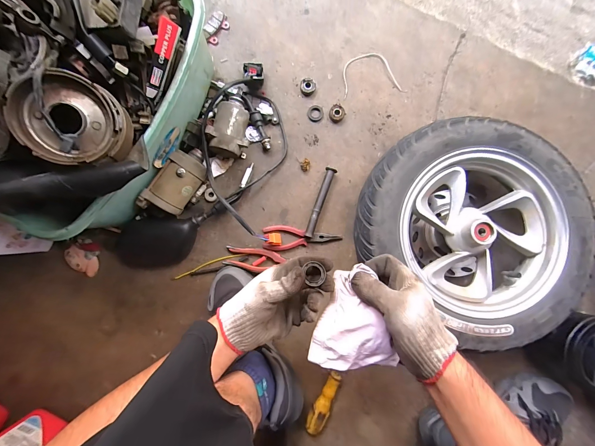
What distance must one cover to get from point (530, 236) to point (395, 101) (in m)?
0.354

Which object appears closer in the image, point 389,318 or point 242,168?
point 389,318

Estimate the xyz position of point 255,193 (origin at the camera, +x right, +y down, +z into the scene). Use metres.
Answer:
(-0.085, -0.059, 0.530)

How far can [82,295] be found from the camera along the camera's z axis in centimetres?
51.1

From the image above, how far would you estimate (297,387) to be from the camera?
0.461 meters

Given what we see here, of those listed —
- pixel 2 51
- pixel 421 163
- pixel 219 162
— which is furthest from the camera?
pixel 219 162

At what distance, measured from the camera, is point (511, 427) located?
22.9 centimetres

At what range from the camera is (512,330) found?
16.32 inches

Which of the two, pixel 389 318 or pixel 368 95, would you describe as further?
pixel 368 95

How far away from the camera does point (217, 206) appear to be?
1.640 feet

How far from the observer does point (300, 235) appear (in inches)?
20.41

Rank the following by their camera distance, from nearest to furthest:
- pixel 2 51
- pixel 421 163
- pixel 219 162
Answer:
pixel 2 51 → pixel 421 163 → pixel 219 162

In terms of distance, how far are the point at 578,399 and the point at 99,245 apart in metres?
1.011

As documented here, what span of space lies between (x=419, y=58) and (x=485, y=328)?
1.756 ft

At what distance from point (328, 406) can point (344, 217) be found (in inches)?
14.13

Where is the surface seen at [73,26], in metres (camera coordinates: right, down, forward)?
(-0.256, -0.226, 0.300)

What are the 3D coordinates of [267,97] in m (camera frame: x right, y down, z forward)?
(-0.062, -0.258, 0.539)

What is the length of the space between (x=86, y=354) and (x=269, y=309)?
0.447 metres

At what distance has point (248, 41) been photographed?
0.547m

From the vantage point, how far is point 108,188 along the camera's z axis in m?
0.352

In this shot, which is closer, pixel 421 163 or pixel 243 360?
pixel 243 360

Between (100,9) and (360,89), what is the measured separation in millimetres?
436

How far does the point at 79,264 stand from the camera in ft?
1.660
